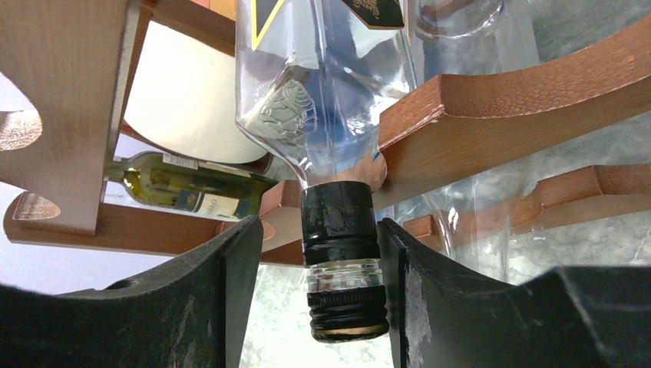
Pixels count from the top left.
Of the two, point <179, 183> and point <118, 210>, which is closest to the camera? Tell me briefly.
Point <118, 210> sits closer.
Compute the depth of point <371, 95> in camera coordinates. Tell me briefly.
Estimated at 5.0 inches.
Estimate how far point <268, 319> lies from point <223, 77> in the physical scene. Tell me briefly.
That's roughly 13.2 inches.
